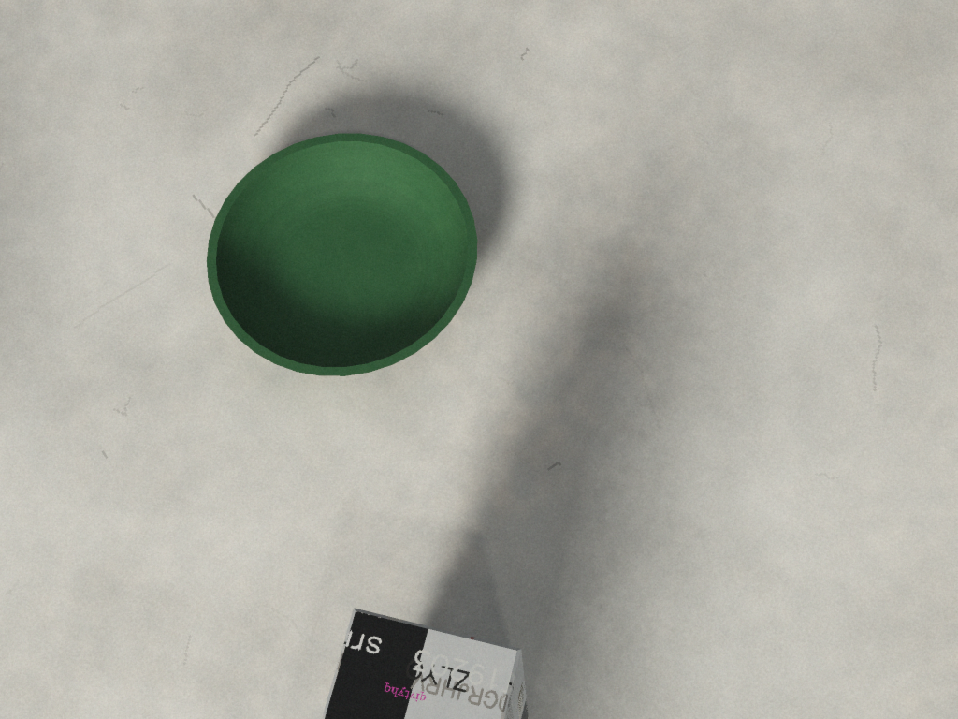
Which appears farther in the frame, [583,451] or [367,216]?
[367,216]

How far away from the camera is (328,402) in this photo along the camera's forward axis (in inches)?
18.18

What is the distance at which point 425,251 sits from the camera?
0.476 metres

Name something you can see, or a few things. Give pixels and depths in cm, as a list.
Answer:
- bowl (341, 255): 47.7 cm

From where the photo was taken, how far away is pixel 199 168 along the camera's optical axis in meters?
0.497

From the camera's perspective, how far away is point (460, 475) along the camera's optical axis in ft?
1.477

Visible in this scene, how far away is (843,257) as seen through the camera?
0.473m

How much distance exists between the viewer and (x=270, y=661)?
430 millimetres

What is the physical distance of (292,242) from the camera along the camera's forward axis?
0.480 metres

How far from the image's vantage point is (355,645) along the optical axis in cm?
33.5

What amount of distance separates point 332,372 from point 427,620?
0.263 feet

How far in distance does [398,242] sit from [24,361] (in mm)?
127

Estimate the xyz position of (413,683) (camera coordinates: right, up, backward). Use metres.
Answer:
(-0.015, -0.073, -0.330)

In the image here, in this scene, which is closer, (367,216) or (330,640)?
(330,640)

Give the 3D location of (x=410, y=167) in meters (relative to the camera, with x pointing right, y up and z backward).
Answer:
(-0.022, 0.063, -0.476)

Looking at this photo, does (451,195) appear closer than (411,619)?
No

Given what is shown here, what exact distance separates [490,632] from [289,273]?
0.134 meters

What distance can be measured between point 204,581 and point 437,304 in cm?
11.2
